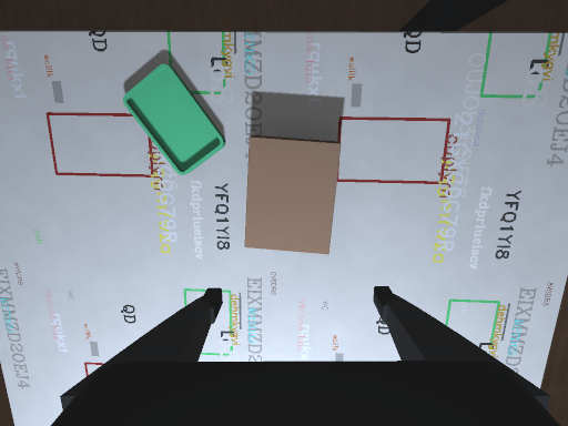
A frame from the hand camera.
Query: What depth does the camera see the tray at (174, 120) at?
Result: 443 mm
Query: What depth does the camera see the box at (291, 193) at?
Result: 419 mm
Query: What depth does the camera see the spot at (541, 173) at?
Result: 438 mm
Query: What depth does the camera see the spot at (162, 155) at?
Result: 459 mm
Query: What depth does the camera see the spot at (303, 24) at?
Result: 1079 mm
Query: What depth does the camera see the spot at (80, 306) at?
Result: 524 mm
